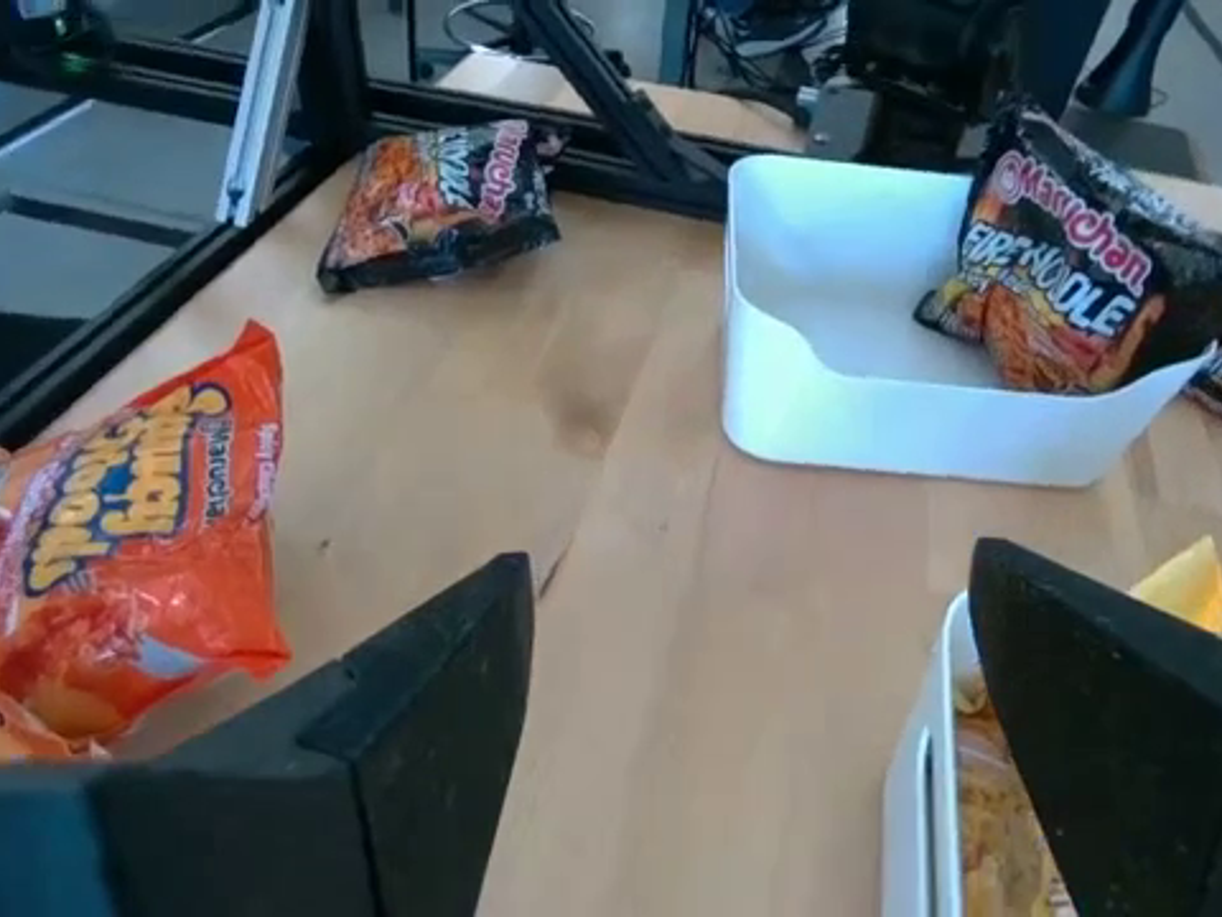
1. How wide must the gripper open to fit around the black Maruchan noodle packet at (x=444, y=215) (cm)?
11.3
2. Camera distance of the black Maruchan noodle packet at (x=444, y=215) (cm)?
42.4
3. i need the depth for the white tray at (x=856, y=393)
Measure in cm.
33.2
